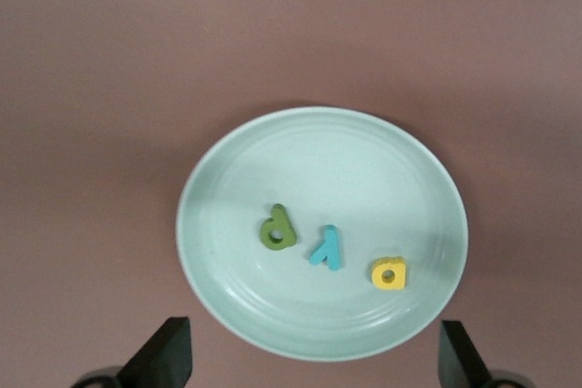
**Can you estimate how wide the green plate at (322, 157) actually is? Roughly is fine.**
Roughly 20 centimetres.

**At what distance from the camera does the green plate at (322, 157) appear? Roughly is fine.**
I'd say 29 centimetres.

